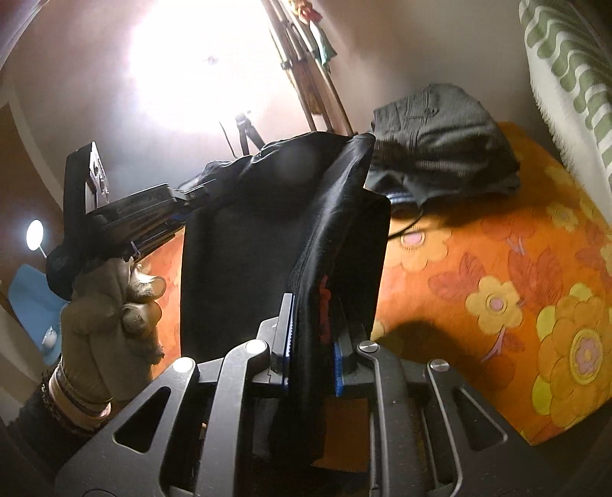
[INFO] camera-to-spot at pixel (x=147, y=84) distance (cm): 48.3
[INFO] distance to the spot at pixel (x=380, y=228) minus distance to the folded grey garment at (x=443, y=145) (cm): -11.6
